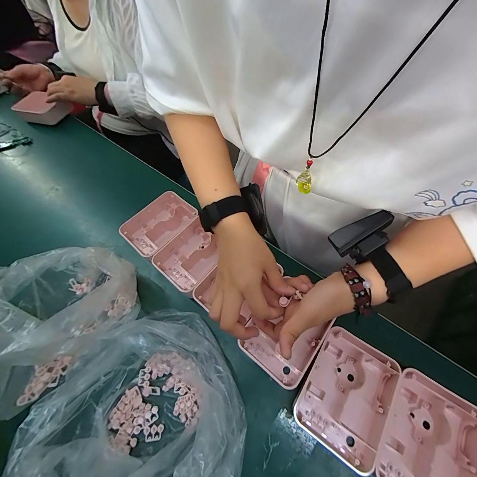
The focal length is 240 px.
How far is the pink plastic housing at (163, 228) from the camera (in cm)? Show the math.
Edge pixels: (130, 245), (184, 199)
Actual size ~ 13.9 cm
Size in the image = sqrt((184 - 130)**2 + (245 - 199)**2) = 71 px
Depth = focal length * actual size / size in the image = 240 * 13.9 / 71 = 47.0 cm
